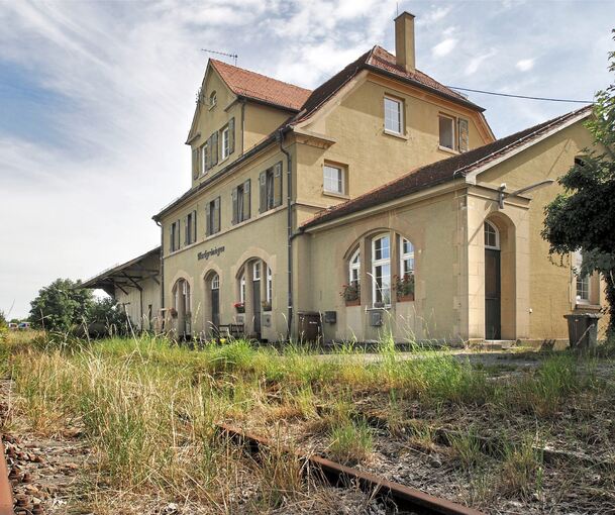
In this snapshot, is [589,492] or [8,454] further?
[8,454]

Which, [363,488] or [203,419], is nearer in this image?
[363,488]

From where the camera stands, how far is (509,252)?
15.4 m

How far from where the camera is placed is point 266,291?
22469mm

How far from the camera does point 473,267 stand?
14.0 m

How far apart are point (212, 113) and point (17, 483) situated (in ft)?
83.0

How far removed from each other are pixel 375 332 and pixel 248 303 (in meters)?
7.81

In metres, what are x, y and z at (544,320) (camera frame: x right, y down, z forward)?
(6.65, 1.77, 15.94)

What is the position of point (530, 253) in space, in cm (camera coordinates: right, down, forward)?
(622, -10, 1585)

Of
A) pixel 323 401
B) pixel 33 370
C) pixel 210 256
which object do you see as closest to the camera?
pixel 323 401

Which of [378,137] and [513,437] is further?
[378,137]

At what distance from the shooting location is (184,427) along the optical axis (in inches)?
196

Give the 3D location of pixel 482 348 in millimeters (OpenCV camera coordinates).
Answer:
(4065, 2126, 13242)

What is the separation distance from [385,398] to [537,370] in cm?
185

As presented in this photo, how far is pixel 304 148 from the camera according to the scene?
2006 centimetres

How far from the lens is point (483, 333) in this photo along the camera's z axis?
1409 cm

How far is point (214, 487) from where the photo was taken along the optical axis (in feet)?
12.7

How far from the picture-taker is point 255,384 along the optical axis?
7.09m

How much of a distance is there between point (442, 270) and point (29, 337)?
11949mm

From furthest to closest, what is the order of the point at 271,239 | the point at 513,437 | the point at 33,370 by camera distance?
1. the point at 271,239
2. the point at 33,370
3. the point at 513,437

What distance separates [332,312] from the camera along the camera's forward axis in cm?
1853

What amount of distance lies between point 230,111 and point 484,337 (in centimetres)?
1610

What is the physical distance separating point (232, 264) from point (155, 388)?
1879 cm
